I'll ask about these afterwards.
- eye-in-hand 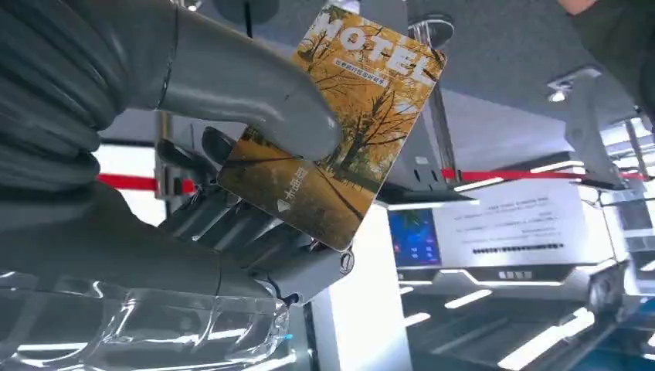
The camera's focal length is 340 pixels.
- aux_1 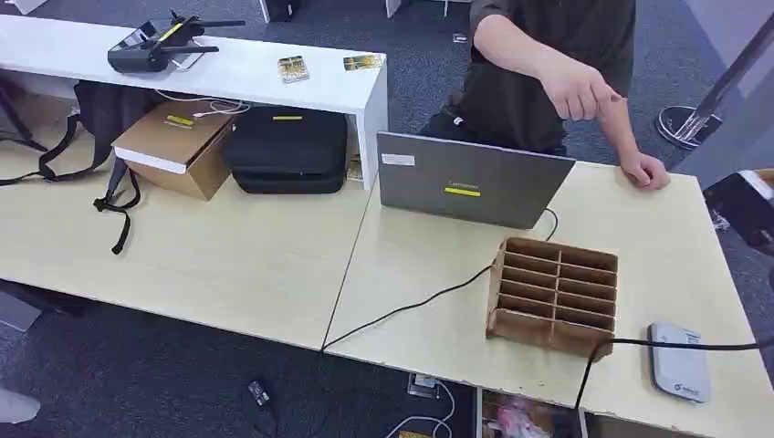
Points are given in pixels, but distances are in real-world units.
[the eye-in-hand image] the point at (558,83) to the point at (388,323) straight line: 283 centimetres
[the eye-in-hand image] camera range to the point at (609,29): 54 centimetres
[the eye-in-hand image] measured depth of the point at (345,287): 334 centimetres
